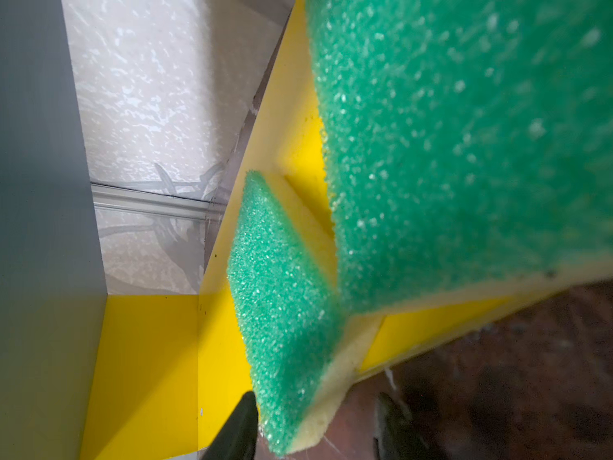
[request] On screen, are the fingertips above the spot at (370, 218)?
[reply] no
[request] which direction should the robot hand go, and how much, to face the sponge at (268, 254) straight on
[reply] left by 17 millimeters, up by 31 millimeters
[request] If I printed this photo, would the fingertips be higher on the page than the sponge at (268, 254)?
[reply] no
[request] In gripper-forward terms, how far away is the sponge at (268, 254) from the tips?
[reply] around 44 millimeters
